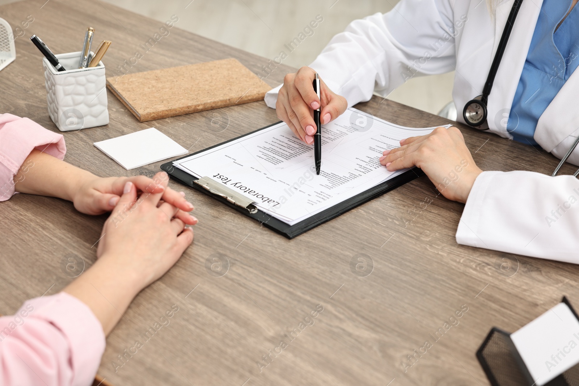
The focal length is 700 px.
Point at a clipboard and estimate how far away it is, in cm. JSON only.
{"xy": [272, 220], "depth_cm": 77.9}
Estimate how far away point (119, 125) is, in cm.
94.0
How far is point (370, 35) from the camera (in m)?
1.143
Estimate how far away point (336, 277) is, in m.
0.719
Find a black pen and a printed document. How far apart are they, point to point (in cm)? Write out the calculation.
Black pen: pixel (318, 129), depth ≈ 90.1 cm
Printed document: pixel (294, 164), depth ≈ 87.9 cm
Gap across the image ≈ 5.5 cm
Depth gap = 90.1 - 87.9 = 2.2 cm
Distance = √(gap across the image² + depth gap²) = √(5.5² + 2.2²) = 5.9 cm
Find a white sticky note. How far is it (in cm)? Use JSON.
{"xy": [140, 148], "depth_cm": 89.1}
